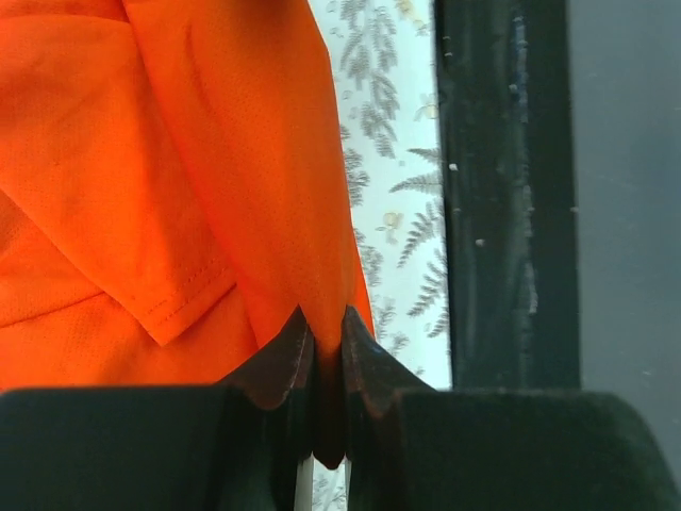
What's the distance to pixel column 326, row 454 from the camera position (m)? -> around 0.106m
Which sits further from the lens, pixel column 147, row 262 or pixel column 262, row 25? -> pixel column 147, row 262
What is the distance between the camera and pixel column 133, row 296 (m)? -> around 0.165m
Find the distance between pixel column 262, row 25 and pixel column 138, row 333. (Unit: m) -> around 0.126m
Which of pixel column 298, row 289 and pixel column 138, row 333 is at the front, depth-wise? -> pixel column 298, row 289
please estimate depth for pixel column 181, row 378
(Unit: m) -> around 0.175m
